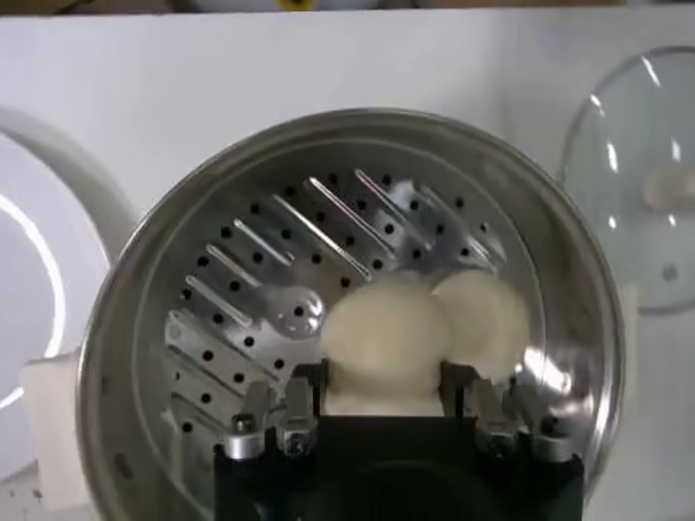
> What's the depth of the baozi @ (x=387, y=344) in this frame? (in mm)
216
> Estimate the distance between the camera and pixel (x=415, y=269). (in mm)
311
> In terms of distance to the camera, which is greater: pixel (x=183, y=183) or pixel (x=355, y=470)?
pixel (x=183, y=183)
> Tell me the distance from the camera to pixel (x=116, y=198). (in mm)
414
> Out of pixel (x=690, y=173) and pixel (x=684, y=210), which is closer in?
pixel (x=690, y=173)
